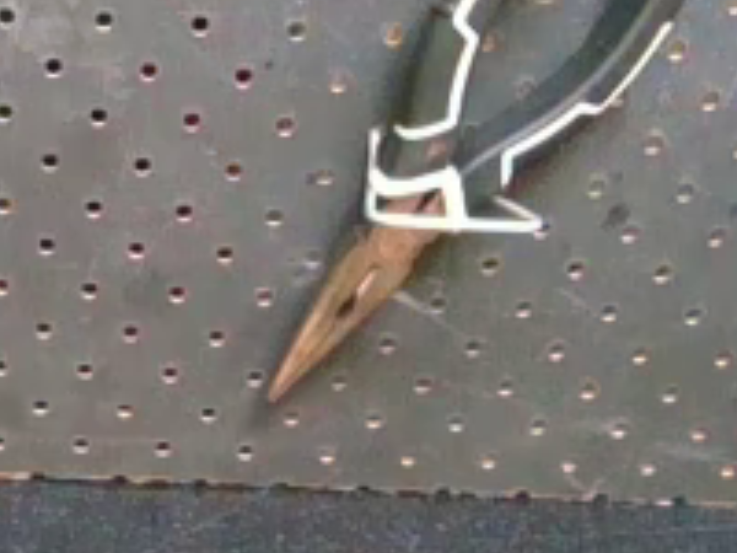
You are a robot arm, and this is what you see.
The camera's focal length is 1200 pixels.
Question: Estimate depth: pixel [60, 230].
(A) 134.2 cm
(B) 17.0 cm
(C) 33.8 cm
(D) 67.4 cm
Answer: C

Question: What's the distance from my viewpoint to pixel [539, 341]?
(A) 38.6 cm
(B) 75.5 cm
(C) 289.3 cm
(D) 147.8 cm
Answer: A

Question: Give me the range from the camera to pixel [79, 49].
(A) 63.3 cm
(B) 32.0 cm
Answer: B

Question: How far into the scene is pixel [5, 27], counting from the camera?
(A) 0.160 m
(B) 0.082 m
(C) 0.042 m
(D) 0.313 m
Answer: D

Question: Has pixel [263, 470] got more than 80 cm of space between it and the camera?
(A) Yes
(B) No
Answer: B

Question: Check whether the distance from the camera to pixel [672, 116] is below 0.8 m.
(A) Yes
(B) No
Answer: A

